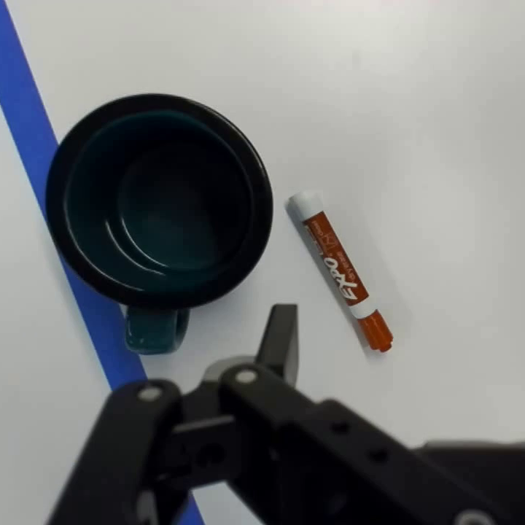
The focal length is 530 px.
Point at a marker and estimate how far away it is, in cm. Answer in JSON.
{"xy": [307, 199], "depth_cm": 34.6}
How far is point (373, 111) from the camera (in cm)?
35.7
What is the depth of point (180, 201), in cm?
32.6
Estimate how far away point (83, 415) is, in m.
0.351
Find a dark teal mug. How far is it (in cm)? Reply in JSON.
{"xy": [161, 197], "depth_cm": 32.4}
